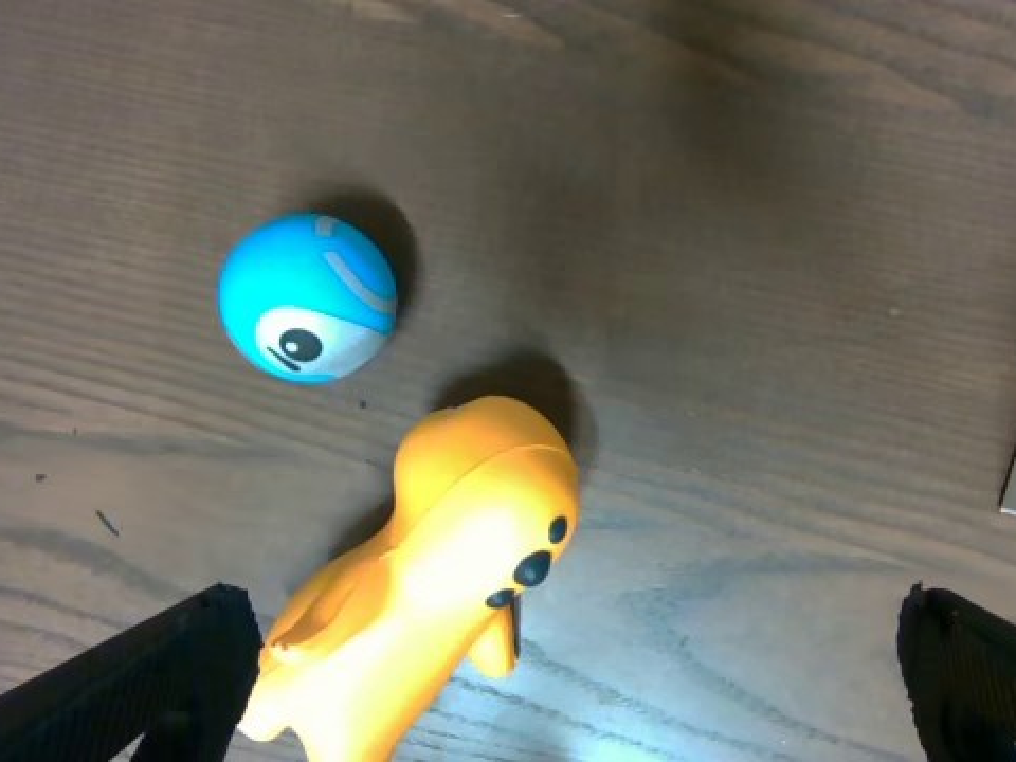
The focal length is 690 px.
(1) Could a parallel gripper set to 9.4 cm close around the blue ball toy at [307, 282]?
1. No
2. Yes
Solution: 2
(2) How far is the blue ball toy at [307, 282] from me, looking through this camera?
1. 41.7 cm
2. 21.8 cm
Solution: 2
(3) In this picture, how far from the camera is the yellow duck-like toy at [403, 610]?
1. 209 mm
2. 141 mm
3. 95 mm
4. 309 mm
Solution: 1
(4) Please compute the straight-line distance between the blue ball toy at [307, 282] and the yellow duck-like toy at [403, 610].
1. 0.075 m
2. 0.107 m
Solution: 2
